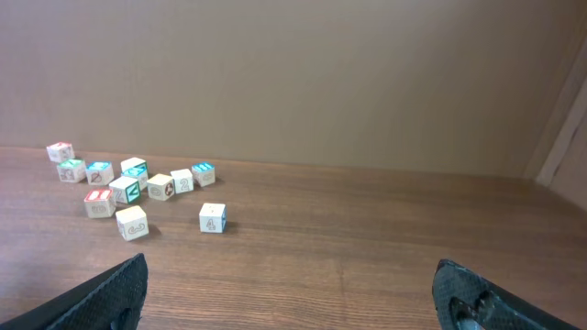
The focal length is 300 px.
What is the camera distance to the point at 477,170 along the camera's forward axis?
648 millimetres

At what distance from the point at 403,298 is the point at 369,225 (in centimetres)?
13.4

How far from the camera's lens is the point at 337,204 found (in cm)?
49.9

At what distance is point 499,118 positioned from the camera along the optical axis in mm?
599

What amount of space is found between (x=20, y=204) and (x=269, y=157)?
416 millimetres

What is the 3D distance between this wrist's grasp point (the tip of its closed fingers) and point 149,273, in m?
0.30

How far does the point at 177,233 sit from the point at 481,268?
403 millimetres

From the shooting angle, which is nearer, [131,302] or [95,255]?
[131,302]

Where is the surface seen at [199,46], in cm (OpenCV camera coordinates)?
(-16.8, -21.8, 54.7)

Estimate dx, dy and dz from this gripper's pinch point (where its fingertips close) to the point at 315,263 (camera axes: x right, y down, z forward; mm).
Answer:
(30, 89, 275)

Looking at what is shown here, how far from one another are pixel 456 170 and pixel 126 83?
70.9 centimetres

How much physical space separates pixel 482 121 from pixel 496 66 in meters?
0.11

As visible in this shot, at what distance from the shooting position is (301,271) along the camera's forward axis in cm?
35.5

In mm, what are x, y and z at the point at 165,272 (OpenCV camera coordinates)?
(-144, 125, 340)

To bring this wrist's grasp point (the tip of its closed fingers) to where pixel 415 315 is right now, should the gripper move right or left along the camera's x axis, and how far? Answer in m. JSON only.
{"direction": "right", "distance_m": 0.131}

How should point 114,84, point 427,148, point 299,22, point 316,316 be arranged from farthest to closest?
1. point 427,148
2. point 114,84
3. point 299,22
4. point 316,316

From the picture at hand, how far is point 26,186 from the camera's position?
485mm

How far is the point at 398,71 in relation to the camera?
22.19 inches

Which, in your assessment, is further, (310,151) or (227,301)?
(310,151)

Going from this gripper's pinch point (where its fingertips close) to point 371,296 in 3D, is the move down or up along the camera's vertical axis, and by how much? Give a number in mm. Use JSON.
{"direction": "down", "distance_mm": 112}

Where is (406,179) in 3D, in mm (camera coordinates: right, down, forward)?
(237, 31, 607)

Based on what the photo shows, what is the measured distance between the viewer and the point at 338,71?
22.22 inches

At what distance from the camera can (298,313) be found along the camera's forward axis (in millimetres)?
303

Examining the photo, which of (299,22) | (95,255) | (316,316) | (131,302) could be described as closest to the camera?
(131,302)

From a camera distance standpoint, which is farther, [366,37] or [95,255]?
[366,37]

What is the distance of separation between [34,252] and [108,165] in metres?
0.19

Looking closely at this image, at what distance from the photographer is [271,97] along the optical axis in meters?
0.59
